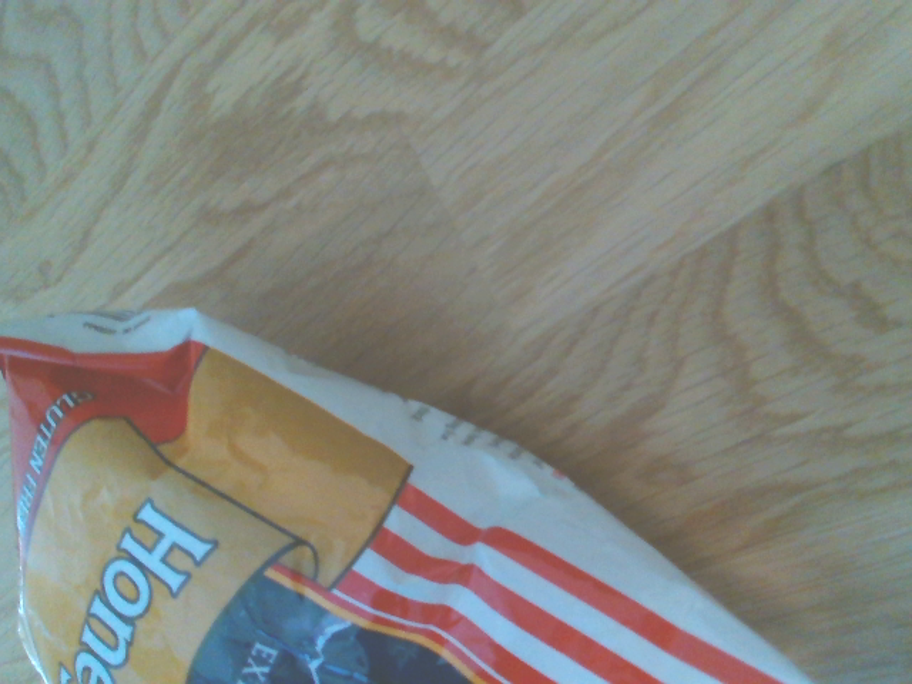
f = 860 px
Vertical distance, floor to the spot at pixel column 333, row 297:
0.0 centimeters
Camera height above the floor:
14.3 centimeters
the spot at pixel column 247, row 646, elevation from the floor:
6.6 centimeters
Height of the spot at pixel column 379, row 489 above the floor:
4.8 centimeters
